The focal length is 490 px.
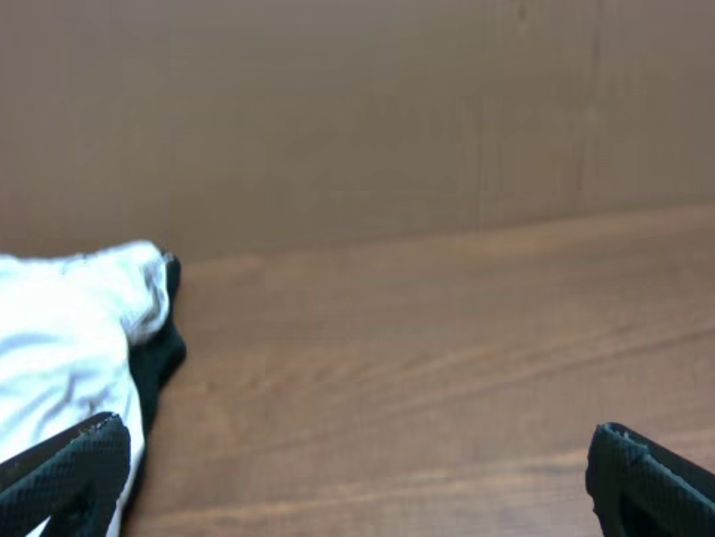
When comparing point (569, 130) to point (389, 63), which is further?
point (569, 130)

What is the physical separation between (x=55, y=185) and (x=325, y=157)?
1.036 ft

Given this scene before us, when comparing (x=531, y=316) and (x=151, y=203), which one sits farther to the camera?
(x=151, y=203)

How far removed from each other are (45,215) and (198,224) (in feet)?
0.584

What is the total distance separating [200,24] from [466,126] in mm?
320

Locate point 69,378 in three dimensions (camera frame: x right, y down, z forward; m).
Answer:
(-0.180, 0.069, 0.302)

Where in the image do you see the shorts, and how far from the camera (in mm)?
(5, 358), 314 mm

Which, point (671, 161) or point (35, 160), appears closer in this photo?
point (35, 160)

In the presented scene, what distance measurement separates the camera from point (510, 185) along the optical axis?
0.634 meters

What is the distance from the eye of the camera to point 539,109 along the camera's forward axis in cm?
59.3

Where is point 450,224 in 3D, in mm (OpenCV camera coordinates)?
(125, -59, 646)

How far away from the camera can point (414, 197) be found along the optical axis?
0.623 m

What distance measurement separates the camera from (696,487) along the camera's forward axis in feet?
0.220

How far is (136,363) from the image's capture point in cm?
37.4

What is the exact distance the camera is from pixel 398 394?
0.375m

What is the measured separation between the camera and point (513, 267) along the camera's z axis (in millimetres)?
545

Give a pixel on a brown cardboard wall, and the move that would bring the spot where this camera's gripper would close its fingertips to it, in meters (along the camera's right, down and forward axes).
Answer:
[404, 103], offset (0.055, -0.227, 0.472)

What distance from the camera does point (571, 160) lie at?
63.1 centimetres

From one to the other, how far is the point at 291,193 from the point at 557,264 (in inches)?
12.84
